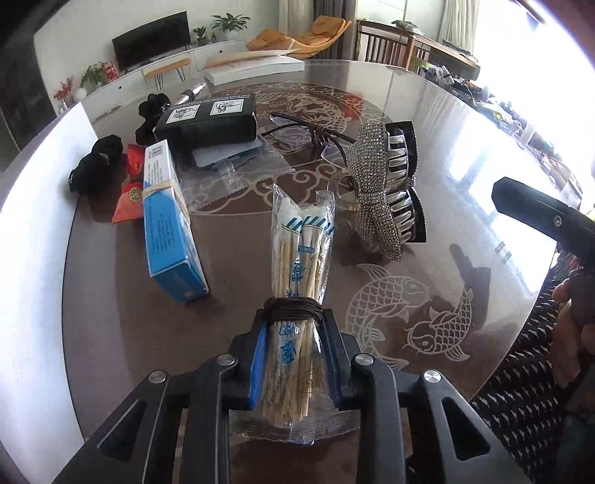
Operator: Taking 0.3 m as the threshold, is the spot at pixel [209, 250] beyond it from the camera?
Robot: no
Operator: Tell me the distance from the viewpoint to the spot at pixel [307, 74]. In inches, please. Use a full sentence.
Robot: The estimated depth of the spot at pixel [307, 74] from the camera is 14.8 in.
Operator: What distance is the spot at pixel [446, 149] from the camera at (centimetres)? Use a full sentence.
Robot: The range from the camera to the spot at pixel [446, 149] is 24.4 cm.
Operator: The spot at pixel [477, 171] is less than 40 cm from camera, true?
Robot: yes
